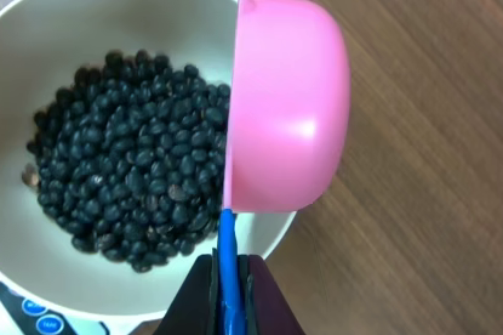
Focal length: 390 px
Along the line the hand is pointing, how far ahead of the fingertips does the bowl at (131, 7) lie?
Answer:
15.6 centimetres
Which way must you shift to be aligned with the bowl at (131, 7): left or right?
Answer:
left
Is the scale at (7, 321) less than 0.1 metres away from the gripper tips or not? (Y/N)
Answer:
N
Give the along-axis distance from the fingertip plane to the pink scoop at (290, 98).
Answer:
1.8 centimetres
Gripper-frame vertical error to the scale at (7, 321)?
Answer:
12.5 centimetres down
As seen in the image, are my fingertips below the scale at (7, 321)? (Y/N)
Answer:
N
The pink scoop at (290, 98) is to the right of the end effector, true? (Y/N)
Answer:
Y
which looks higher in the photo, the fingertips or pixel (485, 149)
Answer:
pixel (485, 149)
